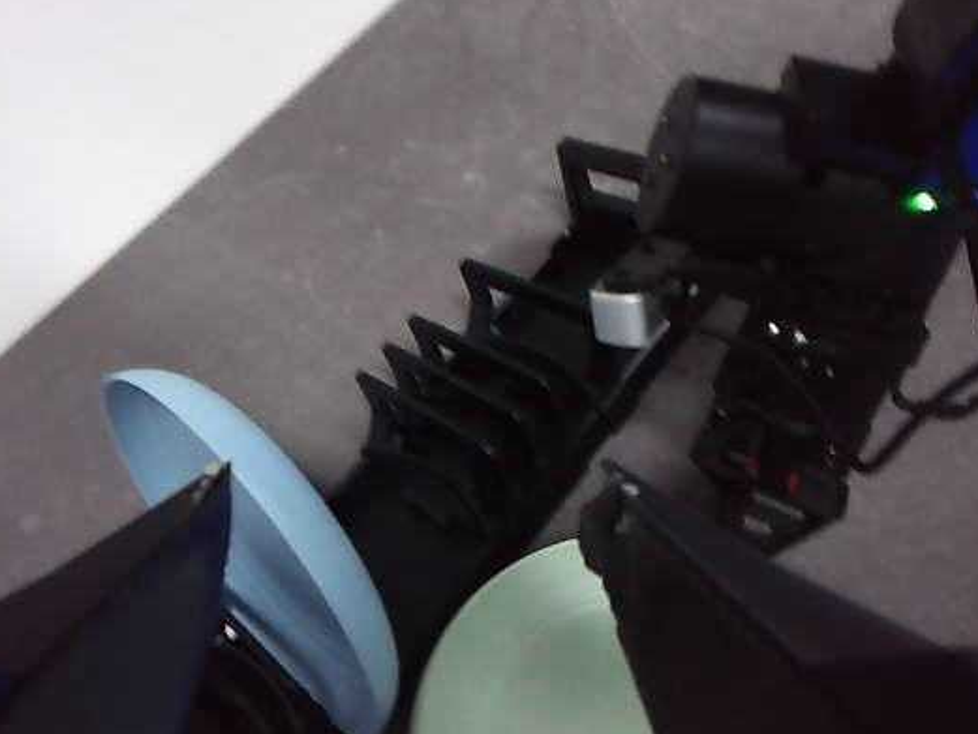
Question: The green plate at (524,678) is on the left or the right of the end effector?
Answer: I'd say right.

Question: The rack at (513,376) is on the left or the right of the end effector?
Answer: I'd say right.

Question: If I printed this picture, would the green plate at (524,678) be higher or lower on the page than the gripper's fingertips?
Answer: The green plate at (524,678) is lower in the picture.

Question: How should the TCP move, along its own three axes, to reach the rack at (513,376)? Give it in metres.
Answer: Go 0.052 metres right, 0.112 metres down and 0.293 metres forward.

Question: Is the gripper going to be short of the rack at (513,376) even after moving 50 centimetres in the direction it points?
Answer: no

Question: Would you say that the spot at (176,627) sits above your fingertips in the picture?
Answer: No.

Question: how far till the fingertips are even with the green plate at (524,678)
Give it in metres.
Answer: 0.216 metres forward.

